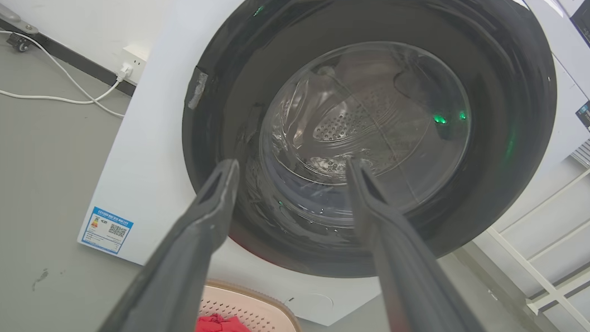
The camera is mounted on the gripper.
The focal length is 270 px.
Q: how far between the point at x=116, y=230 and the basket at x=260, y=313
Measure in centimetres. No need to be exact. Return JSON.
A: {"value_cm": 32}
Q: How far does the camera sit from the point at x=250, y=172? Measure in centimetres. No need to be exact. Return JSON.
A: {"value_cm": 42}
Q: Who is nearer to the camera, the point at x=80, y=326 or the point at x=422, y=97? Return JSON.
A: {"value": "point at x=422, y=97"}
